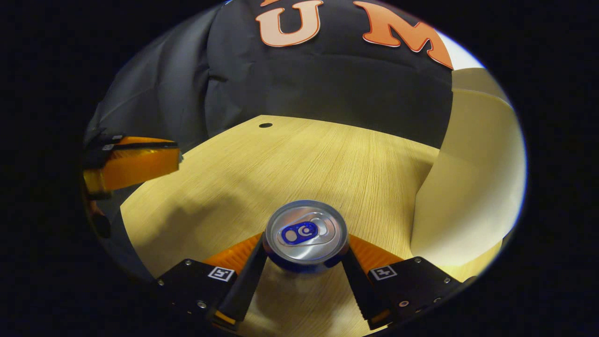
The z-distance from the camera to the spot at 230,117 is 607 mm.
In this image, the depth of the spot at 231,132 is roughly 529 mm.
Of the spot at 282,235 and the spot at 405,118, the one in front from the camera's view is the spot at 282,235.
